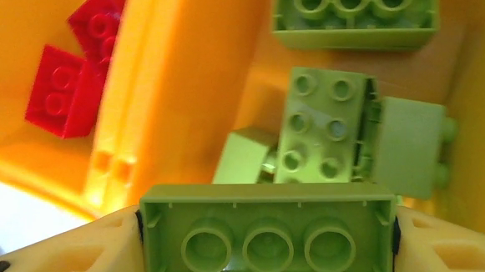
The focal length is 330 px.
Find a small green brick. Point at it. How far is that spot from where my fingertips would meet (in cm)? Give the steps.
Where the fingertips would meet: pixel (269, 226), depth ≈ 9.3 cm
Small green brick: pixel (325, 102), depth ≈ 13.8 cm
Forward = object depth − fingertip depth = 13.8 − 9.3 = 4.5 cm
Right of the fingertips ≈ 2.4 cm
Down from the fingertips ≈ -3.5 cm
Distance = √(forward² + right² + down²) = √(4.5² + 2.4² + (-3.5)²) = 6.2 cm
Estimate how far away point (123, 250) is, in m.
0.07
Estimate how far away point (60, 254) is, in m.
0.07
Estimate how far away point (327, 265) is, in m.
0.08
